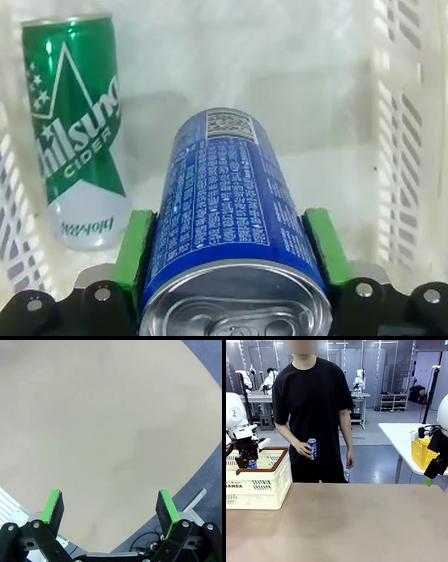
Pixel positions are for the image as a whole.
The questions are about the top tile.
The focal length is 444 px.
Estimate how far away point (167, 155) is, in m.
0.282
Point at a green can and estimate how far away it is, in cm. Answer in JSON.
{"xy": [76, 127], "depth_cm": 22.5}
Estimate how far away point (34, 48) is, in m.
0.216
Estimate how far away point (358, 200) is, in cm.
29.4
